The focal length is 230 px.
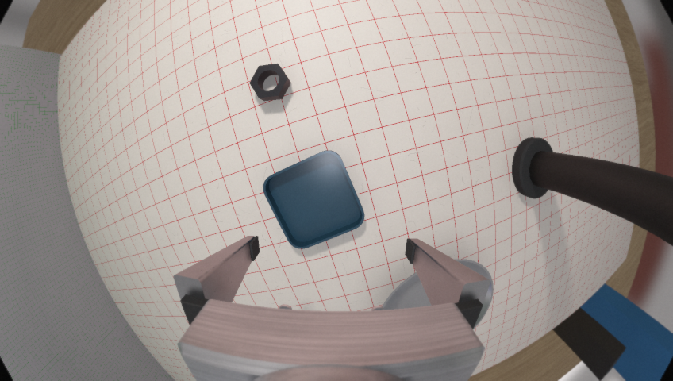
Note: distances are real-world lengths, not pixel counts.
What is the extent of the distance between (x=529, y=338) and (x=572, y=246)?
25.0 centimetres

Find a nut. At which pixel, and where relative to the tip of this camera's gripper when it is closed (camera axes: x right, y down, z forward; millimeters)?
[263,75], offset (-80, -171, 77)

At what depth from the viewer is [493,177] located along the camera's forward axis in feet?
0.883

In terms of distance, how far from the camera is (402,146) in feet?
0.862

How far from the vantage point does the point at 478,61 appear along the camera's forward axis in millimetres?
238

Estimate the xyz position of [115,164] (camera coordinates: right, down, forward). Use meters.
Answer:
(-0.372, -0.043, 0.266)

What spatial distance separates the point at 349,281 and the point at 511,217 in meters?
0.260

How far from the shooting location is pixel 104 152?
261 mm

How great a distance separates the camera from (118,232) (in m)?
0.291

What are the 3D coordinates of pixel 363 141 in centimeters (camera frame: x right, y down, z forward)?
(3.0, -5.6, 26.2)

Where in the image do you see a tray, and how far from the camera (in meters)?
(314,200), 0.273 meters

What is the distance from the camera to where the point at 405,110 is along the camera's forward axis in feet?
0.834

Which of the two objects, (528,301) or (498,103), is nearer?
(498,103)

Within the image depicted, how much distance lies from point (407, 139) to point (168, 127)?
12.47 inches

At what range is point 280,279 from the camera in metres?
0.299

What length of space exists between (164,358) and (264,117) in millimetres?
619

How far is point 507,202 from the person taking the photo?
0.906ft

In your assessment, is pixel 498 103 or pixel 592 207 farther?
pixel 592 207

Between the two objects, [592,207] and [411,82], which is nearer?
[411,82]
